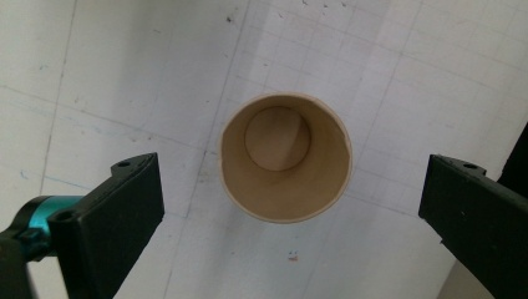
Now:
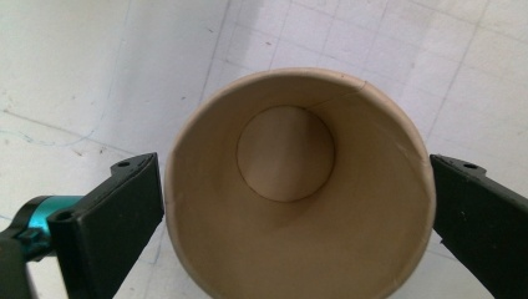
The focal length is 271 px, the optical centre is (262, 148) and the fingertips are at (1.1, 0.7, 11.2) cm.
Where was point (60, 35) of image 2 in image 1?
[122, 59]
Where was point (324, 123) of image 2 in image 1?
[303, 119]
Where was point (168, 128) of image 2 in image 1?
[197, 122]
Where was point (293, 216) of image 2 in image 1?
[282, 178]
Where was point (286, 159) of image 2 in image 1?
[278, 142]
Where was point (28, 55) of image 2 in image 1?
[99, 72]
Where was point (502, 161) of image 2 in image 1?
[420, 142]
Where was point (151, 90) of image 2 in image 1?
[185, 96]
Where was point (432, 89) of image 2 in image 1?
[374, 95]
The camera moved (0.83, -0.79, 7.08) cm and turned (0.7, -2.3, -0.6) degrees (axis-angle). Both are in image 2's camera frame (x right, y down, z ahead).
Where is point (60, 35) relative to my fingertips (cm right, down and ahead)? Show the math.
In image 1: (122, 59)
Lens distortion: small
With the camera's turn undone = (122, 59) rotated by (-0.7, 2.3, 0.6) degrees = (137, 63)
Shift in x = 137 − 60 = 77 px
Pixels from centre = 137 − 262 = -125 px
Depth = (focal length × move right − pixels from centre × move ahead) / shift = (271 × 0.83 − (-125) × 7.08) / 77 = (224.93 − (-885)) / 77 = 1109.93 / 77 = 14.4 cm
Right of the camera ≈ -10.9 cm
Down from the camera ≈ -6.1 cm
From the fingertips = (right, down, depth) − fingertips = (-10.9, -6.1, 14.4) − (1.1, 0.7, 11.2) = (-12.0, -6.8, 3.2) cm
Between the fingers? no
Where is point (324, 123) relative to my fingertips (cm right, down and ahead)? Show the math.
In image 1: (303, 119)
Lens distortion: small
With the camera's turn undone = (303, 119) rotated by (-0.7, 2.3, 0.6) degrees = (314, 123)
Shift in x = 314 − 324 = -10 px
Pixels from centre = 314 − 262 = 52 px
Depth = (focal length × move right − pixels from centre × move ahead) / shift = (271 × 0.83 − 52 × 7.08) / (-10) = (224.93 − 368.16) / (-10) = -143.23 / (-10) = 14.3 cm
Right of the camera = (x − centre x) × depth / focal length = (324 − 262) × 14.3 / 271 = 3.3 cm
Down from the camera = (y − centre y) × depth / focal length = (123 − 148) × 14.3 / 271 = -1.3 cm
From the fingertips = (right, down, depth) − fingertips = (3.3, -1.3, 14.3) − (1.1, 0.7, 11.2) = (2.2, -2.0, 3.1) cm
Between the fingers? no
